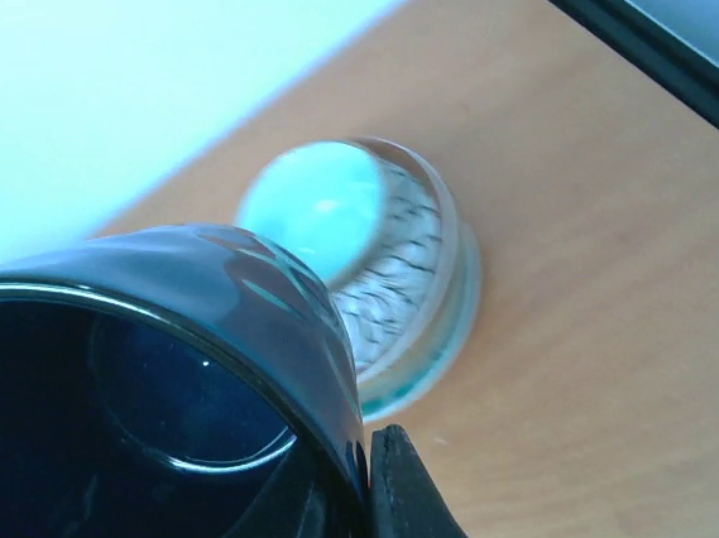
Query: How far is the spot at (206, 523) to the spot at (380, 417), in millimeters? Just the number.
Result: 225
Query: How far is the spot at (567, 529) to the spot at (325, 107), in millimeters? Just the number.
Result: 430
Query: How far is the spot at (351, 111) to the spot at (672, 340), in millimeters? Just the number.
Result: 349
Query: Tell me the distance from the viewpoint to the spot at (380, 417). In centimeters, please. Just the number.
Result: 34.7
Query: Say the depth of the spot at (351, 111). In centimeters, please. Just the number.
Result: 50.3
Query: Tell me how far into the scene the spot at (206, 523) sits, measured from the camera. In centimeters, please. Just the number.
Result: 13.2
